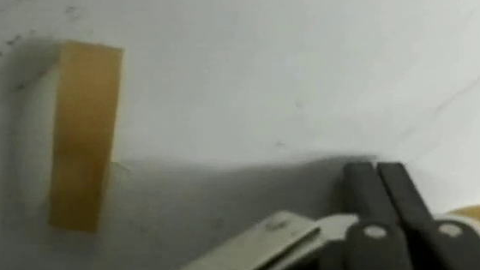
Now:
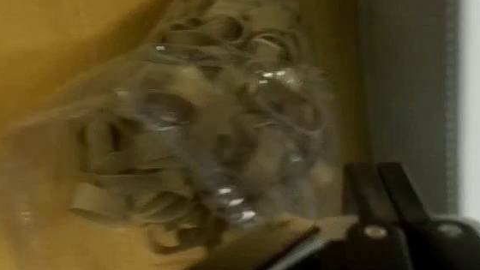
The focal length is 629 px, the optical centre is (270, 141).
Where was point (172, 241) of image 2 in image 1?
out of view
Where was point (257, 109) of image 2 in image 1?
out of view
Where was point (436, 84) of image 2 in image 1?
out of view
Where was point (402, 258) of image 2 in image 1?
on the gripper
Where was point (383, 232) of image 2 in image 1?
on the gripper
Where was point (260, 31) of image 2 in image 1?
out of view
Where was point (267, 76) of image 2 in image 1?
out of view
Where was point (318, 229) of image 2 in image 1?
on the gripper
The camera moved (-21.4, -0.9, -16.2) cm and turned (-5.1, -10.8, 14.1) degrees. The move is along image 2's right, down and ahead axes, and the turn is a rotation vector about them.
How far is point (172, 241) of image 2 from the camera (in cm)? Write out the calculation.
Same point in image 1: out of view, so can't triangulate
Estimated depth ≈ 35.0 cm
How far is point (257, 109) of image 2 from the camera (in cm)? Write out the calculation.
Same point in image 1: out of view, so can't triangulate
Estimated depth ≈ 30.7 cm
